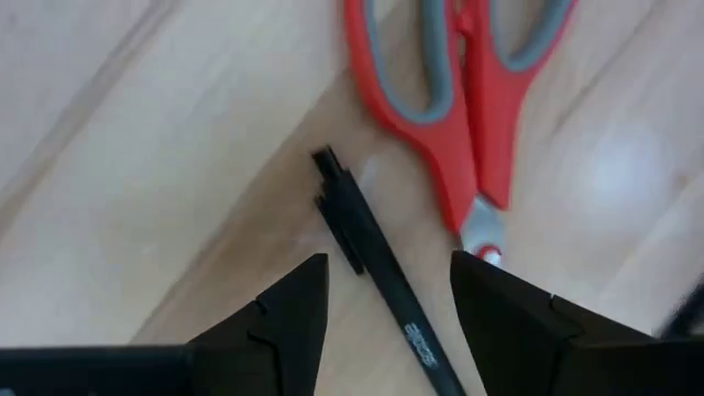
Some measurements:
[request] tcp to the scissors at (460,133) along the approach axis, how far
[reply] 1.1 cm
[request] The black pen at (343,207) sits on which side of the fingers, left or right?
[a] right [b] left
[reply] b
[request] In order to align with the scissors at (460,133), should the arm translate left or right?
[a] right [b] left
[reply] a
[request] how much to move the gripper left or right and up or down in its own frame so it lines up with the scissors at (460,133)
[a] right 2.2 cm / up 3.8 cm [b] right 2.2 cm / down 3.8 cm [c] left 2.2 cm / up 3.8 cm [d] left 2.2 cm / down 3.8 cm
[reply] a
